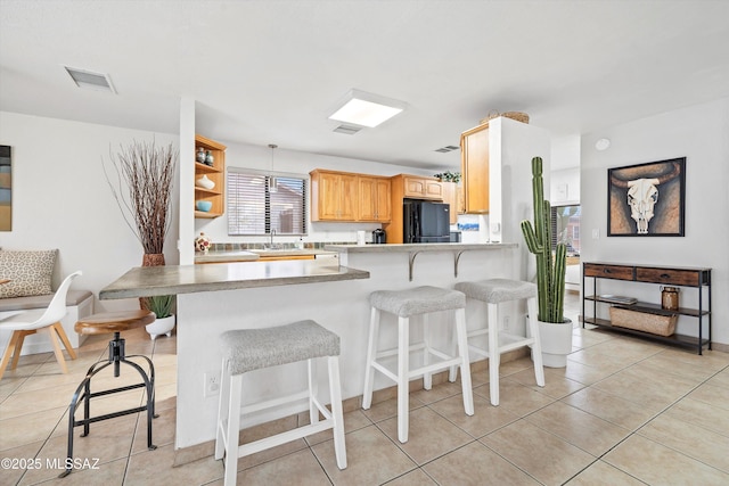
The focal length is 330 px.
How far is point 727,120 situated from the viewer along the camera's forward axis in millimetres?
3076

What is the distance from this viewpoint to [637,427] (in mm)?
1860

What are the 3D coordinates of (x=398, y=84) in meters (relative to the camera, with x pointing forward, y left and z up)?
(2.78, -0.28, 1.33)

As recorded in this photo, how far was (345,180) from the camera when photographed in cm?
524

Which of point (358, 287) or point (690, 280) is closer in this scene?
point (358, 287)

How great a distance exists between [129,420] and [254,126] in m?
3.08

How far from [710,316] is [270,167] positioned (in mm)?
5377

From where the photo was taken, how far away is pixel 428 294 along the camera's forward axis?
201 centimetres

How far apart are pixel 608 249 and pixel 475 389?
9.39 ft

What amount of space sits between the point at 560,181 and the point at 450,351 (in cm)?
518

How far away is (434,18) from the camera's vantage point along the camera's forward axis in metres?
1.94

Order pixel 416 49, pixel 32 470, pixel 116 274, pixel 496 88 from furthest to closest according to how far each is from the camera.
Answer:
pixel 116 274 > pixel 496 88 > pixel 416 49 > pixel 32 470

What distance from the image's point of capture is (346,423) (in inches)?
74.8

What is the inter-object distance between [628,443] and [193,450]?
2.20 meters

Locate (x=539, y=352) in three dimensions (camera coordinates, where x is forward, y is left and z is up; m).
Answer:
(2.36, -1.25, -0.78)

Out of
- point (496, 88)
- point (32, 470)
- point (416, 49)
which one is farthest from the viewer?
point (496, 88)

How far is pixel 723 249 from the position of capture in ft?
10.2

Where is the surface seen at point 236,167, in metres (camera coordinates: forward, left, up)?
(4.70, 1.82, 1.07)

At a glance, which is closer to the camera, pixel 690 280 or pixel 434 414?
pixel 434 414

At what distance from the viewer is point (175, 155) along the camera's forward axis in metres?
4.23

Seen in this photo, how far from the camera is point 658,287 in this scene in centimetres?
357

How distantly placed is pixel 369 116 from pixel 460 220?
157 inches

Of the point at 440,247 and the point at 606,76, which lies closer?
the point at 440,247
